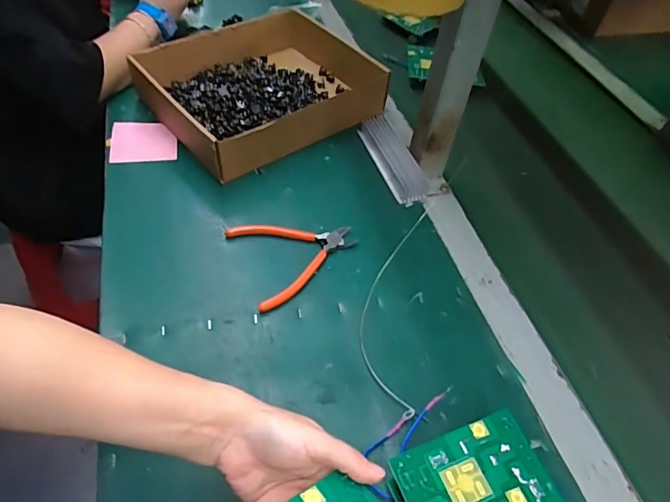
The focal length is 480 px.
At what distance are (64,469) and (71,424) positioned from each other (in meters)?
0.94

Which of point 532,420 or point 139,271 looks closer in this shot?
point 532,420

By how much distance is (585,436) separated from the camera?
448mm

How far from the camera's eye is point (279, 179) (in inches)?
25.11

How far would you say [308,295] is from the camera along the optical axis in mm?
521

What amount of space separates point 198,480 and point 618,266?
573 millimetres

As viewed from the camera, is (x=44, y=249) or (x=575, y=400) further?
(x=44, y=249)

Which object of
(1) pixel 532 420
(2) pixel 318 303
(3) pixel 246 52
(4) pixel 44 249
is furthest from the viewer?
(4) pixel 44 249

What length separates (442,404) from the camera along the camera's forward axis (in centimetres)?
45.7

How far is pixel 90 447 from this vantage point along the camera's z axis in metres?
1.08

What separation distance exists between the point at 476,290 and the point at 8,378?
0.45 meters

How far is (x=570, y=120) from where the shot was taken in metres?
0.78

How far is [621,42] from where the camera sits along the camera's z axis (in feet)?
3.25

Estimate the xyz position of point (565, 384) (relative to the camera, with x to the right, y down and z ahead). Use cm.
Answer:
(23.1, 13.4, 47.9)

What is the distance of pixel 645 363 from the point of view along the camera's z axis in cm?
57.9

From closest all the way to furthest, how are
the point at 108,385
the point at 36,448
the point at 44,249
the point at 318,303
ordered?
the point at 108,385
the point at 318,303
the point at 36,448
the point at 44,249

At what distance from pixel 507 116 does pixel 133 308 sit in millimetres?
589

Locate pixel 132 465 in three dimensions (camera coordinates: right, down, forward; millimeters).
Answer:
(-169, 180, 399)

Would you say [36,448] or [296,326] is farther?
[36,448]

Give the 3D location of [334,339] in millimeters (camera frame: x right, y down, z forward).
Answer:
(0, 91, 495)

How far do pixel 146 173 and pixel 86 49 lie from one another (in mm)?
200

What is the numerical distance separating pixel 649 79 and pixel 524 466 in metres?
0.88

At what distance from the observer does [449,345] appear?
503mm
